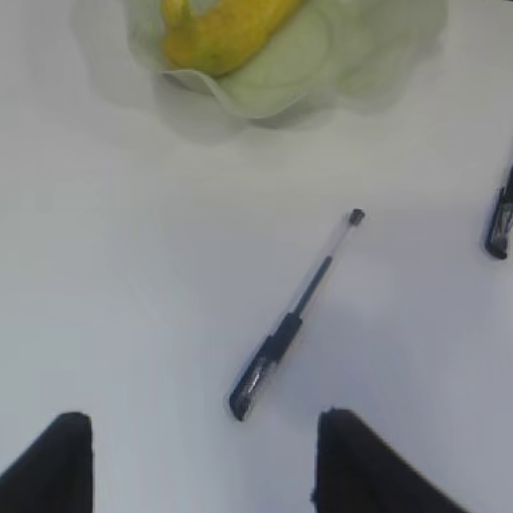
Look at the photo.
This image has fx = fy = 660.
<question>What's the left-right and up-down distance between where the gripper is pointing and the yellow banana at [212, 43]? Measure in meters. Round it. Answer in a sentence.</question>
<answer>Relative to where the gripper currently aims, the yellow banana at [212, 43] lies 0.01 m right and 0.06 m up.</answer>
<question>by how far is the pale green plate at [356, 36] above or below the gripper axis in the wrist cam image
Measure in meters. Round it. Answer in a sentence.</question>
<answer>In the eye-in-hand camera, the up/down gap between the gripper's aim and the pale green plate at [356, 36] is 0.07 m up.</answer>
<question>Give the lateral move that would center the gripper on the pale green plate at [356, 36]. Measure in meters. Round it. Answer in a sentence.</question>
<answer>Laterally, the pale green plate at [356, 36] lies away from the gripper tips by 0.11 m right.</answer>
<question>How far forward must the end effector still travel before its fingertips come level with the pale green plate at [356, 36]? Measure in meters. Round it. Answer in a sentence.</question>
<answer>The along-axis distance from the fingertips to the pale green plate at [356, 36] works out to 0.40 m.</answer>
